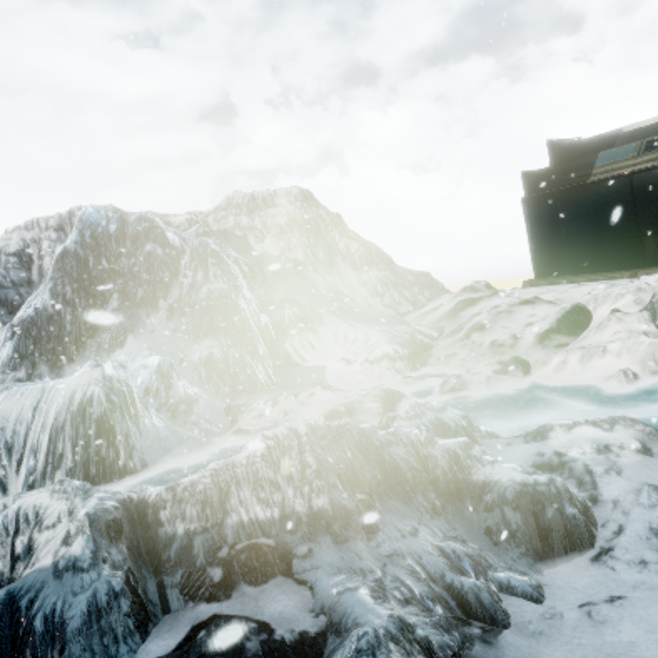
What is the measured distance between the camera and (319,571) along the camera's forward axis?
11.1 feet

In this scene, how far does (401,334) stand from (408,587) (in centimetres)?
975

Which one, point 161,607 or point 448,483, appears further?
point 448,483

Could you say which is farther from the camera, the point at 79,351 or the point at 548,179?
the point at 548,179

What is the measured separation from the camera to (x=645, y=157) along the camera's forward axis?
14.0 metres

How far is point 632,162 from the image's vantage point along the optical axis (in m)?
14.3

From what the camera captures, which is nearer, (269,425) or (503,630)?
(503,630)

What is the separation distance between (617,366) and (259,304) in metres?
8.69

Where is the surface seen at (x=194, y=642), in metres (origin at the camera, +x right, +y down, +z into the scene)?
(-0.66, 1.53, 2.97)

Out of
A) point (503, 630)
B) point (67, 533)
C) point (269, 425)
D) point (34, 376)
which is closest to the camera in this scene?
point (503, 630)

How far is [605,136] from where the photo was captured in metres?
17.1

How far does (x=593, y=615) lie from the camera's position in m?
3.25

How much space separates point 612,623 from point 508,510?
3.52 feet

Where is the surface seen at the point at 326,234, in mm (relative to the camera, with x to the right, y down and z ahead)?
(-63, -3272, 17785)

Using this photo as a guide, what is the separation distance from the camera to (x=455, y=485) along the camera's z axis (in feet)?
14.6

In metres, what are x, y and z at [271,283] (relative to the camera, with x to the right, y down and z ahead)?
(-1.67, -1.45, 15.81)

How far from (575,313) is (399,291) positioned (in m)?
6.75

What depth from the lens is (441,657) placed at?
9.39ft

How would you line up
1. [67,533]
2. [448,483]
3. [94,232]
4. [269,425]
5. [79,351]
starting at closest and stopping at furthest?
[67,533]
[448,483]
[269,425]
[79,351]
[94,232]

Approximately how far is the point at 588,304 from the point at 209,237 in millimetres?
10856

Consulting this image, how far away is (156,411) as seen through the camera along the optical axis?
936cm

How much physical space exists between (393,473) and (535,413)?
4520mm

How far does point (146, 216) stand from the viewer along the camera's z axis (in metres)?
15.7
